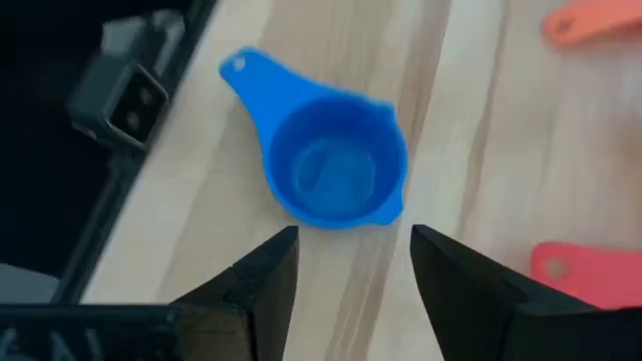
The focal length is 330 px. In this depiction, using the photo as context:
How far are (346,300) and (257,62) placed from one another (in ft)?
0.534

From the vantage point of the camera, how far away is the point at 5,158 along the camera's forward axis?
231mm

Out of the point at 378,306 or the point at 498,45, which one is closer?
the point at 378,306

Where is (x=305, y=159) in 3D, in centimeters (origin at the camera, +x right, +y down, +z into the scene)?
(-1.2, -1.7, 22.8)

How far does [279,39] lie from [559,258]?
0.239m

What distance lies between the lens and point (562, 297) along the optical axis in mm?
61

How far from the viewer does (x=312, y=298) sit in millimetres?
210

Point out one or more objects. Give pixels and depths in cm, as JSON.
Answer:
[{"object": "bright blue cup", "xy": [336, 171], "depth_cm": 22.7}]

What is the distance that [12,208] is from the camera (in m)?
0.222

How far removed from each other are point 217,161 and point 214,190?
2.1 cm

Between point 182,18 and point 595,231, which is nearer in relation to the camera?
point 595,231

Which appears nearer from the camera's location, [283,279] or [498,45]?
[283,279]

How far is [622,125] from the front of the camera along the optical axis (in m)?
0.241

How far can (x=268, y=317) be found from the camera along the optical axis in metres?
0.069

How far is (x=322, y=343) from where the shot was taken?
20.3 centimetres

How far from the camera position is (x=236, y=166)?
0.231 meters

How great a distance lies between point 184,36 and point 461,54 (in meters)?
0.220

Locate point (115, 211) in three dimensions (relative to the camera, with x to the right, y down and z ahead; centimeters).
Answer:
(-14.3, 1.9, 22.2)
